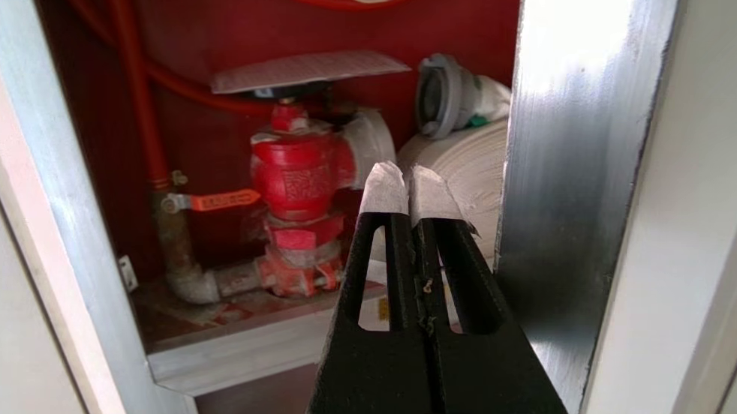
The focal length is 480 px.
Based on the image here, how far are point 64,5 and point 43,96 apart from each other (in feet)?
0.561

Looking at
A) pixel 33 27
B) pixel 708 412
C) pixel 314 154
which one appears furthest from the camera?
pixel 708 412

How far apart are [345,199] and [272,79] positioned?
0.222 meters

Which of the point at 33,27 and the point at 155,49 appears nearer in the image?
the point at 33,27

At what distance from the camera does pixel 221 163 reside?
63.4cm

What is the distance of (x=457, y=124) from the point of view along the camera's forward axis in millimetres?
623

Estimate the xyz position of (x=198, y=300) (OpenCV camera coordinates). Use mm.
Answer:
(-214, 117, 606)

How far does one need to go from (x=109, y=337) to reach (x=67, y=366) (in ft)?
1.032

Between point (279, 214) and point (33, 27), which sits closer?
point (33, 27)

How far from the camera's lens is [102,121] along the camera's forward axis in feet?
1.825

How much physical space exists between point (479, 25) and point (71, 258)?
57.5cm

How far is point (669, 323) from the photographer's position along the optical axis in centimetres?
67.2

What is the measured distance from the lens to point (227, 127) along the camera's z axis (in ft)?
2.032

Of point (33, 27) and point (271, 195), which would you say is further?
point (271, 195)

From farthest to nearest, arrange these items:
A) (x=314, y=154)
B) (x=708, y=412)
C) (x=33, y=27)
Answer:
(x=708, y=412), (x=314, y=154), (x=33, y=27)

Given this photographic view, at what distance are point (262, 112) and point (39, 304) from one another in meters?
0.425

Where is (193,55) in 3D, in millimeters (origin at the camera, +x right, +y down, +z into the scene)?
(-209, -181, 572)

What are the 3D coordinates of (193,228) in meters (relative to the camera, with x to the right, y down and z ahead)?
(-0.233, 0.028, 0.640)

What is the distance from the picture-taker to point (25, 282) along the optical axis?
660 millimetres

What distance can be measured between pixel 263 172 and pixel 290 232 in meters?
0.083

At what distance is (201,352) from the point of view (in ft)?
1.810

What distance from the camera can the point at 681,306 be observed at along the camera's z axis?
0.656 metres

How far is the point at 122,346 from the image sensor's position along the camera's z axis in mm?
513
